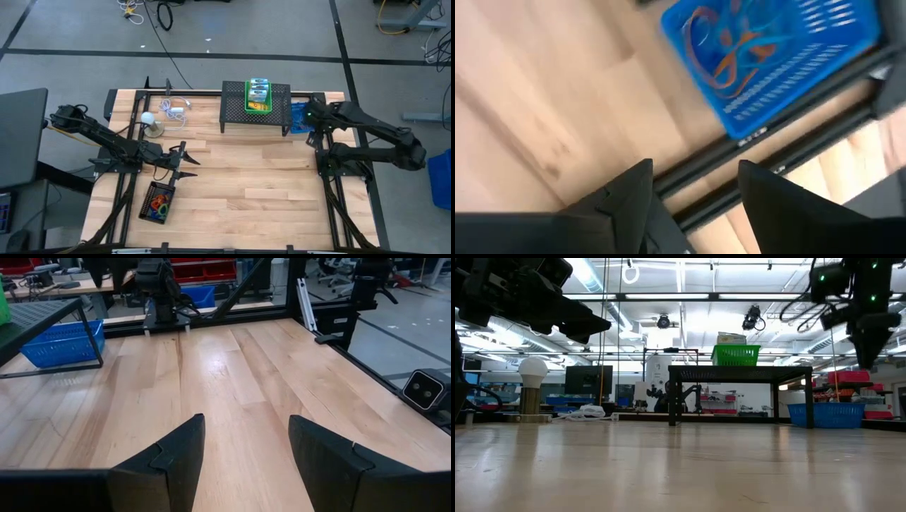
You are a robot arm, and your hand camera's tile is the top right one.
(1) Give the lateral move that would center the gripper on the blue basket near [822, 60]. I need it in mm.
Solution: 122 mm to the right
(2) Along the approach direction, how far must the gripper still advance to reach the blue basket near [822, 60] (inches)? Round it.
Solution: 5 in
